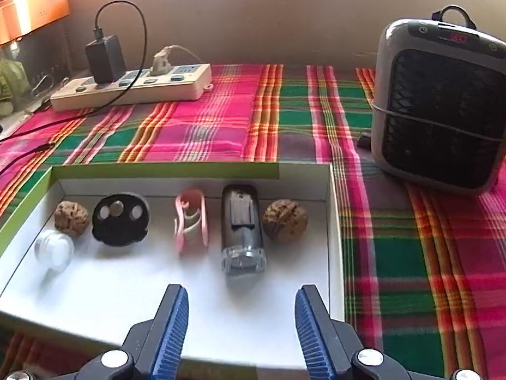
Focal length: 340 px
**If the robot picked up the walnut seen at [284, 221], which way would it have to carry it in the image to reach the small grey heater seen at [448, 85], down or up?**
Up

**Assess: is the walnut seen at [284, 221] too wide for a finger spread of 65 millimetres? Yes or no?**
No

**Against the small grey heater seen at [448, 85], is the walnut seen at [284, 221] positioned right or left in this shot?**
Left

